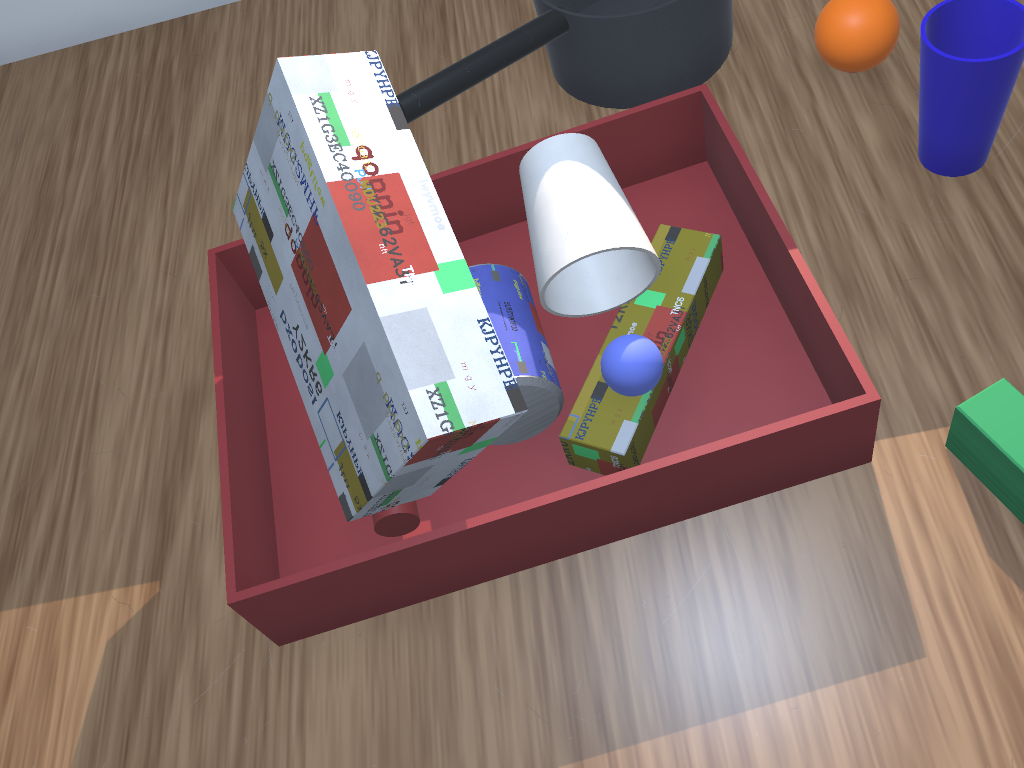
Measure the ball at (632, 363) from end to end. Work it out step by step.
Physical size ≈ 3.8 cm
Edge pixels: (632, 334), (632, 395)
Apparent size = 395 − 334 = 61 px
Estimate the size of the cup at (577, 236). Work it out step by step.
Physical size ≈ 12.3 cm
Edge pixels: (533, 147), (613, 308)
Apparent size = √((613 − 533)² + (308 − 147)²) = 180 px
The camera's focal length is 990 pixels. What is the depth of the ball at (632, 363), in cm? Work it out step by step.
Distance = focal length × physical size ÷ apparent size = 990 × 3.8 ÷ 61 = 61.7 cm
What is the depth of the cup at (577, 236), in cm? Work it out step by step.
Distance = focal length × physical size ÷ apparent size = 990 × 12.3 ÷ 180 = 67.7 cm
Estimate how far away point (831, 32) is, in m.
0.784
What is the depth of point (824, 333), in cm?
61.7
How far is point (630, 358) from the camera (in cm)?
61.4
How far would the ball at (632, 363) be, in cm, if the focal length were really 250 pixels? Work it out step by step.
Distance = focal length × physical size ÷ apparent size = 250 × 3.8 ÷ 61 = 15.6 cm
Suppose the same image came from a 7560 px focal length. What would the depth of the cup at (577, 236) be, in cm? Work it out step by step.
Distance = focal length × physical size ÷ apparent size = 7560 × 12.3 ÷ 180 = 516.6 cm
